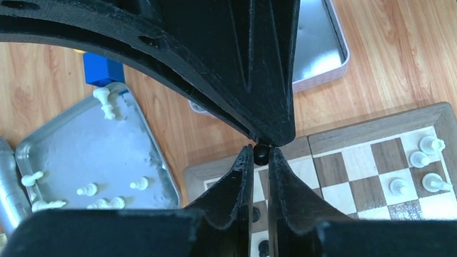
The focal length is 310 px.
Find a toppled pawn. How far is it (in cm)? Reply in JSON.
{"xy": [101, 93], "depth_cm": 38.0}
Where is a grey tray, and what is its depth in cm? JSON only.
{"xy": [89, 149], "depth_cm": 39.4}
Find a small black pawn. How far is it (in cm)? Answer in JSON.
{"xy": [262, 148], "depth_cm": 13.9}
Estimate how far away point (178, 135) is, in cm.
37.4
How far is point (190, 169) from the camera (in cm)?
34.0
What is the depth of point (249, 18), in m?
0.12
